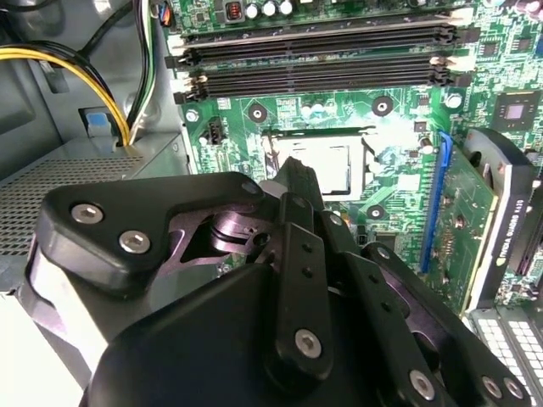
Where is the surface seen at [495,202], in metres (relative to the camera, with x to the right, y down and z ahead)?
(0.095, 0.000, 0.141)

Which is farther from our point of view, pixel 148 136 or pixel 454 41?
pixel 148 136

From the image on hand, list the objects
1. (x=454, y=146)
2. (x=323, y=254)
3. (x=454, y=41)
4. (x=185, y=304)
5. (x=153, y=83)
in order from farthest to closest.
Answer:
1. (x=153, y=83)
2. (x=454, y=146)
3. (x=454, y=41)
4. (x=323, y=254)
5. (x=185, y=304)

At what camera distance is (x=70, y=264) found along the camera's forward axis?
0.068 meters

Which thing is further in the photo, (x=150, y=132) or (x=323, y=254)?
(x=150, y=132)

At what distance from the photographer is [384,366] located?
68 mm

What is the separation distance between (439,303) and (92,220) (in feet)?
0.335

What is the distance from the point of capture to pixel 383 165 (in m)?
0.216

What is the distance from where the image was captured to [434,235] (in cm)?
22.1

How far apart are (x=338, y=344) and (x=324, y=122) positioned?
6.09 inches

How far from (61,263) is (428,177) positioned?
20.8 centimetres

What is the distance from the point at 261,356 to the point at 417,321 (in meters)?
0.061

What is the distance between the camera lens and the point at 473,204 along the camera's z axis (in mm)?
158

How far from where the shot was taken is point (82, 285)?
0.067 m

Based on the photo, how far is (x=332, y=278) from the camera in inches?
4.09

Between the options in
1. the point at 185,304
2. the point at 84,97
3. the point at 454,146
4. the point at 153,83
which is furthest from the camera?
the point at 84,97

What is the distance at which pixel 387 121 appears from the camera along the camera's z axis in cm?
20.1

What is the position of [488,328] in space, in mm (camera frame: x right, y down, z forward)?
(162, 95, 247)

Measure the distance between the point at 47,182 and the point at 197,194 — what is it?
0.138 metres

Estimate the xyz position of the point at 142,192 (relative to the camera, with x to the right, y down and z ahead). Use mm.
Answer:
(-33, -2, 87)

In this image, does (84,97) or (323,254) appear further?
(84,97)

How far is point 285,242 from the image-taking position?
0.092m
